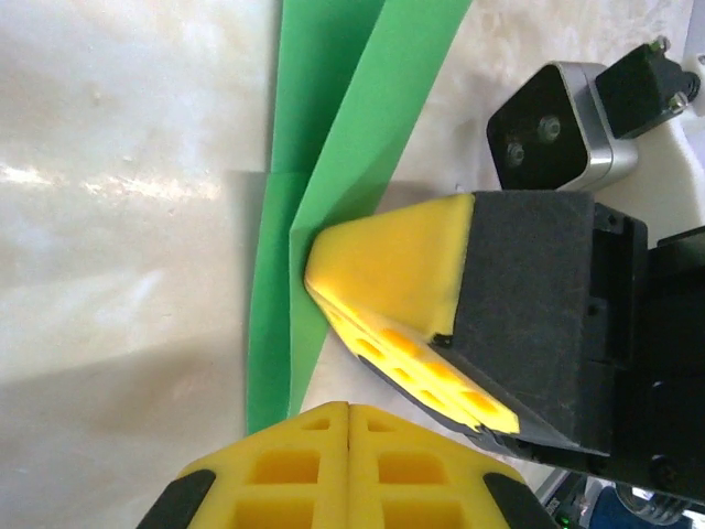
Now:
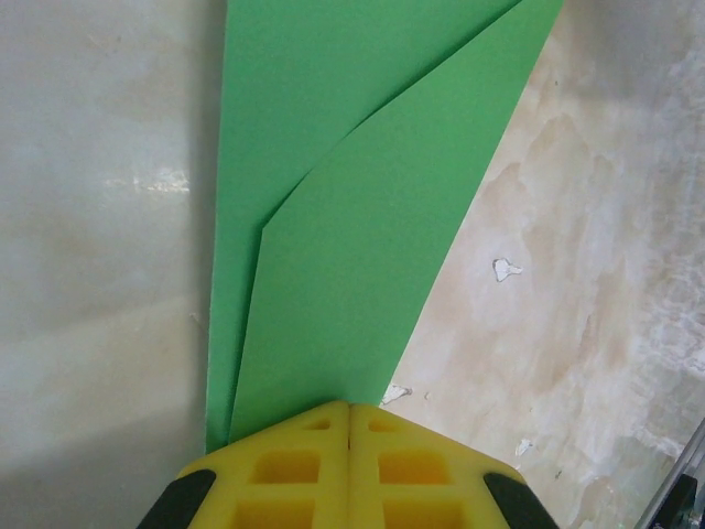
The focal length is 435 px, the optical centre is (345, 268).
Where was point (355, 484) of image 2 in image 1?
on the gripper
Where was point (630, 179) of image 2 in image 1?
hidden
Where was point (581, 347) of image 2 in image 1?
hidden
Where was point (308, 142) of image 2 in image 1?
[365, 38]
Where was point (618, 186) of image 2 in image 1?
hidden
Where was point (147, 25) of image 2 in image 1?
out of view
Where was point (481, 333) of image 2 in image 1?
hidden
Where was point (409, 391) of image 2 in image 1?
hidden
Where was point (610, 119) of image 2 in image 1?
hidden
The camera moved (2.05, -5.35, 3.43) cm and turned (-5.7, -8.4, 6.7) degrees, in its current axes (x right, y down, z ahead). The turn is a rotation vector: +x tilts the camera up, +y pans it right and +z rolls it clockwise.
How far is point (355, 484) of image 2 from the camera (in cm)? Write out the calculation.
Match in image 1: it moves with the camera, so can't triangulate
Estimated depth: about 6.2 cm
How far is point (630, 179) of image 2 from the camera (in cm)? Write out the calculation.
Match in image 1: hidden, so can't triangulate
Estimated depth: about 18.3 cm
